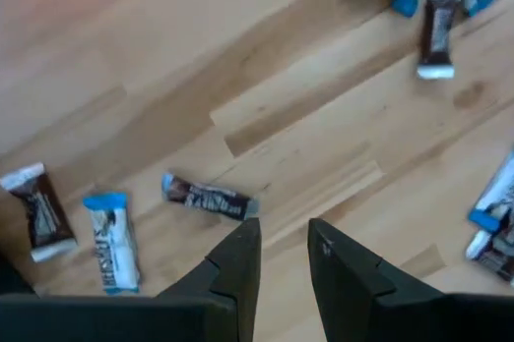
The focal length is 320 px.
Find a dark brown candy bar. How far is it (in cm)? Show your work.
Position in the image: (25, 182)
Edge pixels: (19, 169), (56, 253)
Apparent size = sqrt((56 - 19)^2 + (253 - 169)^2) = 92 px
Physical size ≈ 7.4 cm
Depth = focal length * physical size / apparent size = 320 * 7.4 / 92 = 25.7 cm
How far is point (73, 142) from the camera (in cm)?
25.7
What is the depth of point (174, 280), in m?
0.292
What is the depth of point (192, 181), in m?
0.278
